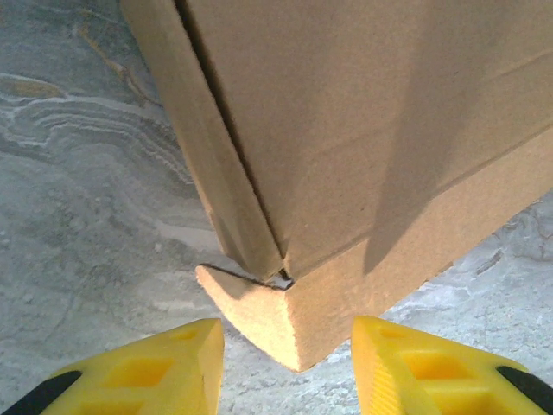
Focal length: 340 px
1. How big is the gap between the gripper tips and the box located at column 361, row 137? Use inches. Leave out the unit.
2.3
